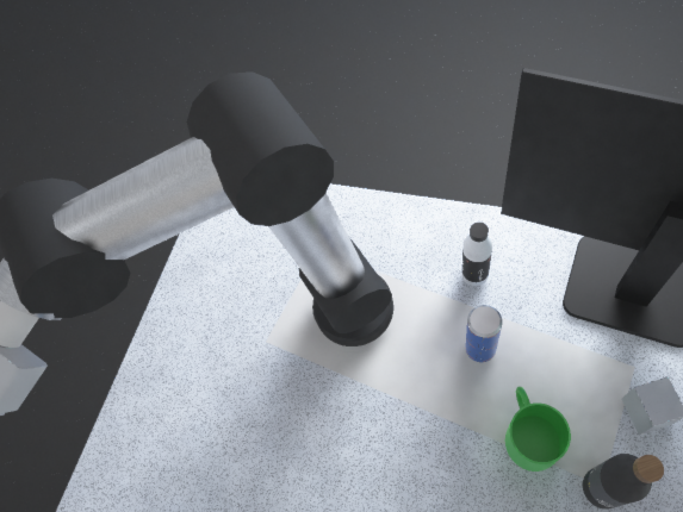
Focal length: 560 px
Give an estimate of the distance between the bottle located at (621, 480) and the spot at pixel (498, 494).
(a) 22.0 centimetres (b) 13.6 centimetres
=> a
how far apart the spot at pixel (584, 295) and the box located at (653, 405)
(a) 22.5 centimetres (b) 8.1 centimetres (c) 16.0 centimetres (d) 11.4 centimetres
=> a
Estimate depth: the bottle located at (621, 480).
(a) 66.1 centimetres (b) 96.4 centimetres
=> a
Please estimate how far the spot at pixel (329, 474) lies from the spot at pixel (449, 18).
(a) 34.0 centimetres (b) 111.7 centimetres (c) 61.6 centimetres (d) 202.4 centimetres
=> d
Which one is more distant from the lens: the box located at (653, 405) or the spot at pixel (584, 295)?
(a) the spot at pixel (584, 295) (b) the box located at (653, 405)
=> a
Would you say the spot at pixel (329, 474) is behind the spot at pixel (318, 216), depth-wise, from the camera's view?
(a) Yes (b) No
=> a
